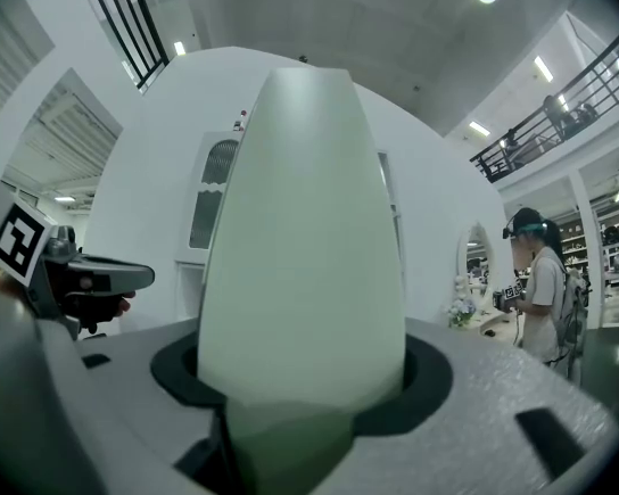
(1) Estimate depth: the spot at pixel (447, 151). Give it in cm.
Solution: Close to 128.9 cm.
(2) What depth does the camera see the spot at pixel (423, 232) at? Give it in cm.
Solution: Looks like 106.5 cm.
(3) For this image, determine the depth of the spot at pixel (181, 122). Give it in cm.
Solution: About 82.4 cm from the camera.
(4) Can you tell if the spot at pixel (417, 220) is more than 80 cm away from the camera?
Solution: Yes.
(5) Depth estimate for the spot at pixel (405, 128), please. Give it in cm.
Solution: The depth is 122.5 cm.
